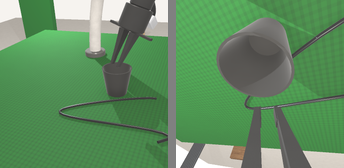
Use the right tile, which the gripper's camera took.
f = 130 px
Query: distance from camera to the spot at pixel x=202, y=129? Answer in inches.
Result: 20.4 inches
Query: So which is further, the spot at pixel x=270, y=7 or the spot at pixel x=249, y=38?
Result: The spot at pixel x=249, y=38
Query: What's the depth to the spot at pixel x=303, y=15? Answer in inches.
Result: 6.6 inches
Query: Out of the spot at pixel x=307, y=22 and the cup at x=257, y=59, which one is the farther away?
Result: The cup at x=257, y=59
Query: Checking: how far is the spot at pixel x=221, y=7 from my camera right now? Answer in inches.
Result: 7.2 inches
Query: Straight-line distance, the spot at pixel x=202, y=129 to the cup at x=257, y=59? Answer in inches.
Result: 17.5 inches
Query: distance from camera to the spot at pixel x=221, y=78? Answer in inches.
Result: 11.2 inches
